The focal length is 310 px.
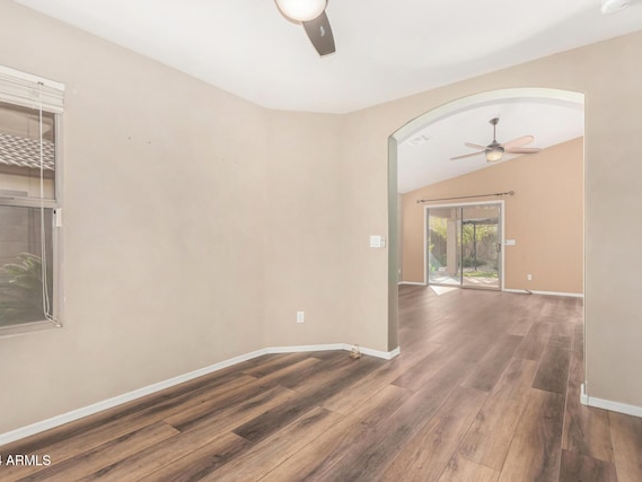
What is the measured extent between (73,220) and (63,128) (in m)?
0.62

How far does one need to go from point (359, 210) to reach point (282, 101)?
1.41 metres

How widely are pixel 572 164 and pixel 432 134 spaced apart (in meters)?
4.02

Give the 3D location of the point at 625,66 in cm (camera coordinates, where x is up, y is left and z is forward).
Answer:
(124, -217, 214)

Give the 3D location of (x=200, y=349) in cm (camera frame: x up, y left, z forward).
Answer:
(-99, 110, 290)

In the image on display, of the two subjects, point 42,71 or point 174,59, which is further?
point 174,59

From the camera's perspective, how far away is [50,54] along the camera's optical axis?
211 centimetres

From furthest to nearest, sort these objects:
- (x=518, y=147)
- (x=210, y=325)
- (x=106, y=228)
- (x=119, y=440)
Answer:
(x=518, y=147) > (x=210, y=325) > (x=106, y=228) > (x=119, y=440)

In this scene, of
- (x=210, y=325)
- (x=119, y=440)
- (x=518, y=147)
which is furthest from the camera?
(x=518, y=147)

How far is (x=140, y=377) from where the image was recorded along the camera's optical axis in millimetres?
2512

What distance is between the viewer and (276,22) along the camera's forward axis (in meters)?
2.10

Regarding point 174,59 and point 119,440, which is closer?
point 119,440

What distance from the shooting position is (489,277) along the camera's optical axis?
25.7 feet

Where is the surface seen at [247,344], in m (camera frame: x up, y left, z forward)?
(-1.09, 0.76, 3.30)

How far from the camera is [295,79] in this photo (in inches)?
112

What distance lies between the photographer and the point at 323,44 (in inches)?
70.6

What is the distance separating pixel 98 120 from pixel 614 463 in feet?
12.7

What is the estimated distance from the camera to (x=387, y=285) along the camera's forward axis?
325 centimetres

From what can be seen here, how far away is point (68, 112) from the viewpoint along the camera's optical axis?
2.17 metres

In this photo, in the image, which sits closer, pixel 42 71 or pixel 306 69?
pixel 42 71

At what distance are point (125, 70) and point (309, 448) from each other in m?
2.95

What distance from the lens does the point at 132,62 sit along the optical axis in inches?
97.3

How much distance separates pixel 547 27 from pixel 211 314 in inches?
137
